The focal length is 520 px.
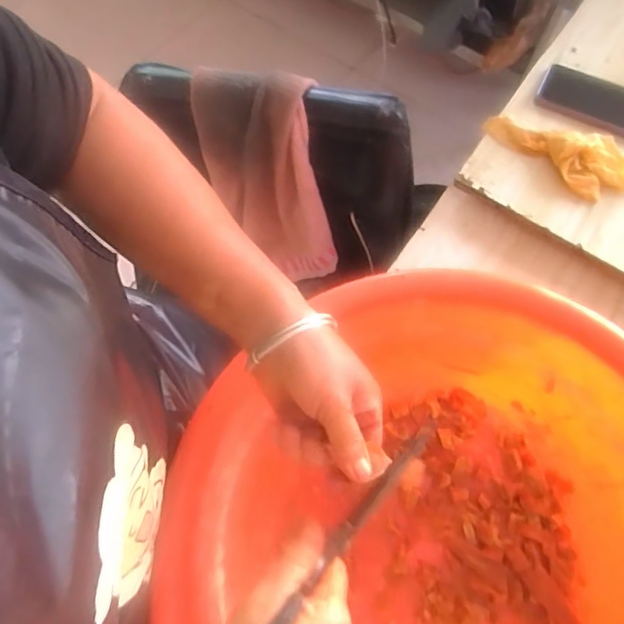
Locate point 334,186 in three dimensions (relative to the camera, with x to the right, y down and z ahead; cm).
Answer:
(3.3, -18.6, 74.9)

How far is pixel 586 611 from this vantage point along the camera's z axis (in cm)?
49.0

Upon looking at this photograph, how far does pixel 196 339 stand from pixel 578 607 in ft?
1.536

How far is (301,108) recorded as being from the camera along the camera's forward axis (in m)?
0.668

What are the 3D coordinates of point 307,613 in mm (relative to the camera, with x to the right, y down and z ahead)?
(-3, 175, 319)

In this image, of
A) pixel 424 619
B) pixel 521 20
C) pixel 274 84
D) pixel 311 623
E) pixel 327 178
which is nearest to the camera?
pixel 311 623

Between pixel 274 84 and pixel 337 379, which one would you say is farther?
pixel 274 84

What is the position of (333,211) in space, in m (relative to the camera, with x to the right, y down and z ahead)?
(0.032, -0.156, 0.781)

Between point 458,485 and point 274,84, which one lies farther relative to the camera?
point 274,84

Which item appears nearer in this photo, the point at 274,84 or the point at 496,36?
the point at 274,84

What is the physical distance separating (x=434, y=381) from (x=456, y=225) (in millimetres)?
227

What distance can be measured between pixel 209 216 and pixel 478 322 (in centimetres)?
27.0

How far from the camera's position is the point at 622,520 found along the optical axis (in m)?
0.476

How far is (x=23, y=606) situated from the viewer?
169 millimetres

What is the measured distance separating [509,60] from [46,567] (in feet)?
4.937

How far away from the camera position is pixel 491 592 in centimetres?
50.5

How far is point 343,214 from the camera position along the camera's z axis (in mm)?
780

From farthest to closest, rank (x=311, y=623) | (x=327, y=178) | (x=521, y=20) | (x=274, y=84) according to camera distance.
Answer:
(x=521, y=20) > (x=327, y=178) > (x=274, y=84) > (x=311, y=623)

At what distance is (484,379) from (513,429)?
66mm

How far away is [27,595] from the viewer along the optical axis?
0.170 m

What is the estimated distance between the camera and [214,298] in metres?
0.359

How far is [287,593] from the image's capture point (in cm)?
31.9

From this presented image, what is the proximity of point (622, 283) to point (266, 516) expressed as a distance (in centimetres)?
48.8
